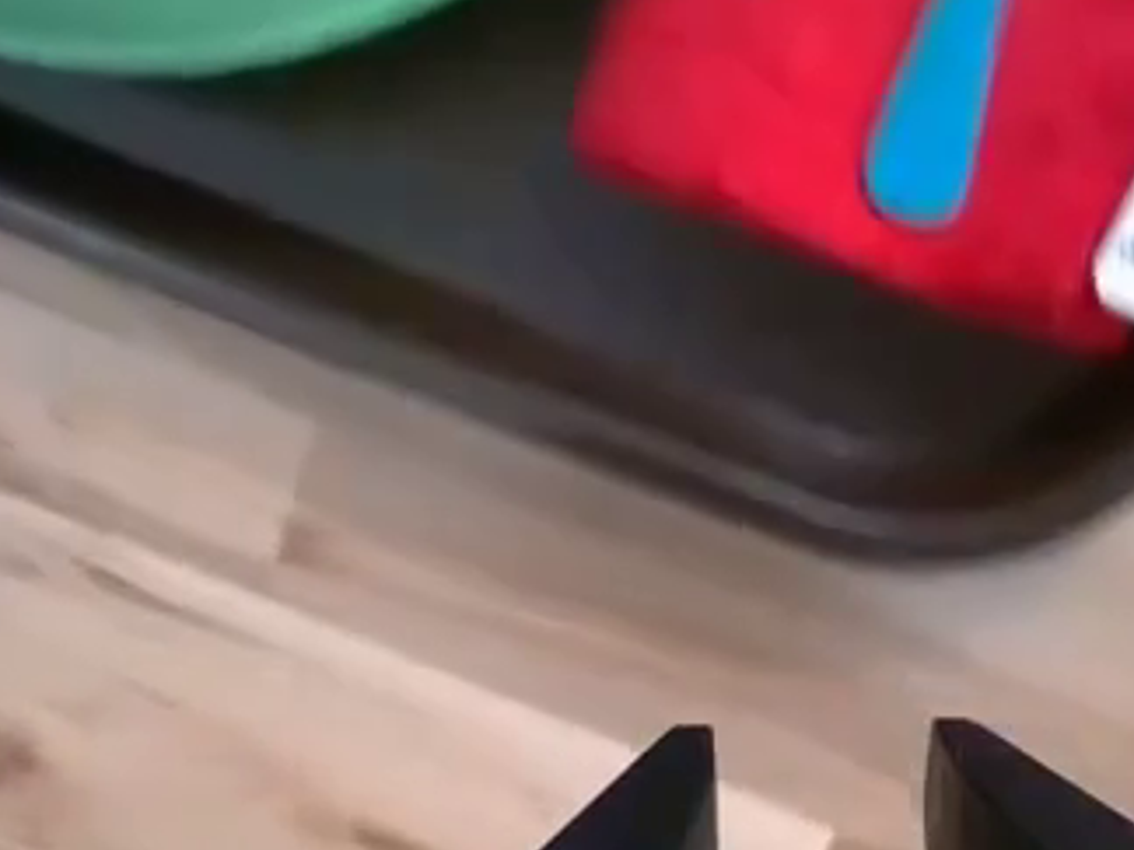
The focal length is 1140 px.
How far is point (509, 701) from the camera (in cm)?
26.6
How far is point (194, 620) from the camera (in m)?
0.27
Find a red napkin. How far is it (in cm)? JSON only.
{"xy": [761, 26], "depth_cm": 21.9}
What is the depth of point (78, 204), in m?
0.23
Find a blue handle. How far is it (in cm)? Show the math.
Pixel: (922, 152)
Opposite edges: (901, 70), (990, 89)
Apparent size = sqrt((990 - 901)**2 + (89 - 70)**2) = 91 px
True size ~ 1.8 cm
Distance = focal length * true size / apparent size = 1140 * 1.8 / 91 = 22.5 cm
